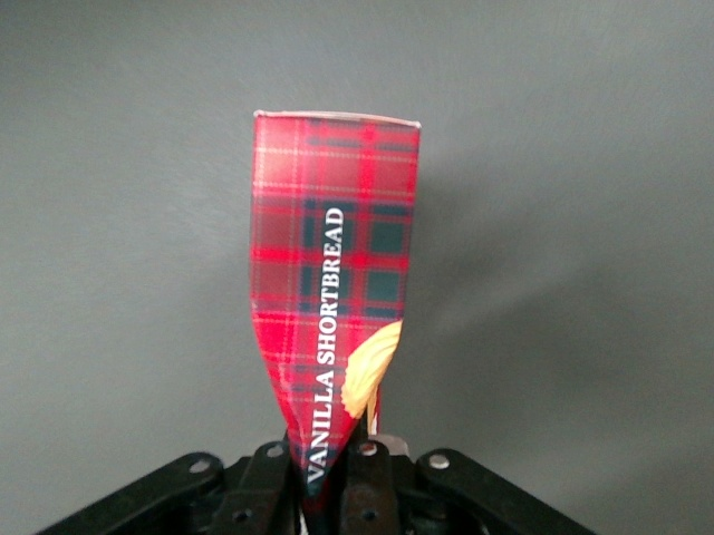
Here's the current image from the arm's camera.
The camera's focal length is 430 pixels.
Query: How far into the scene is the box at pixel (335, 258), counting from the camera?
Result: Approximately 10.4 cm.
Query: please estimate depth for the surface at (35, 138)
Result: 26.3 cm from the camera.
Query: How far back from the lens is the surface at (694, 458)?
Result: Approximately 27.8 cm.
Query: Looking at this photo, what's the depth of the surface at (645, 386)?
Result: Estimated at 27.1 cm.
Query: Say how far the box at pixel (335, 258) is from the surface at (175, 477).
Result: Somewhere around 6.5 cm.
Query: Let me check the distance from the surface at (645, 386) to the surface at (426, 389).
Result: About 13.8 cm apart.
